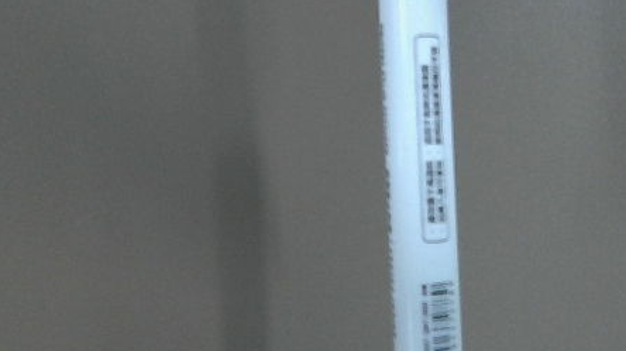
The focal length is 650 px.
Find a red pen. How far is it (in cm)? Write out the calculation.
Position in the image: (418, 159)
Edges: (389, 195), (455, 193)
Size in the image = √((455 − 389)² + (195 − 193)²) = 66 px
True size ≈ 1.4 cm
Depth = focal length × true size ÷ size in the image = 650 × 1.4 ÷ 66 = 13.8 cm
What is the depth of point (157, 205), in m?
0.239
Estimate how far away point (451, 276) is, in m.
0.136
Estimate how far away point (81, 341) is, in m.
0.233
